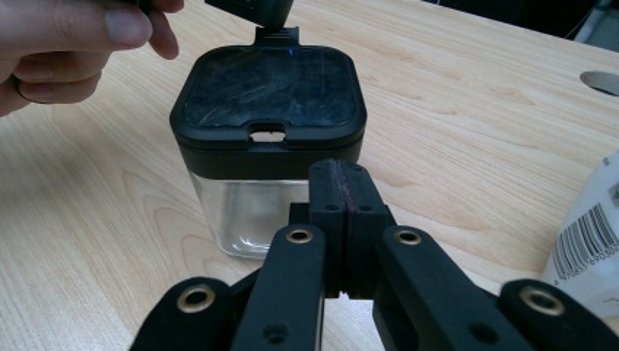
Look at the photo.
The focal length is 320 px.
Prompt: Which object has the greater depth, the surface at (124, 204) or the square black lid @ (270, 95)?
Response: surface at (124, 204)

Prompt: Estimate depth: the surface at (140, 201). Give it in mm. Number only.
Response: 199

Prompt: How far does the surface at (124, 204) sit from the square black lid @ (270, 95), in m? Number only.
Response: 0.134

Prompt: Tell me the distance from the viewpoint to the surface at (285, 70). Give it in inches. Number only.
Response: 5.4

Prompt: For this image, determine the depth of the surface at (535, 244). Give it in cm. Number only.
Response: 18.0

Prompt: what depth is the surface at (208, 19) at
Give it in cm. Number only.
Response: 40.5

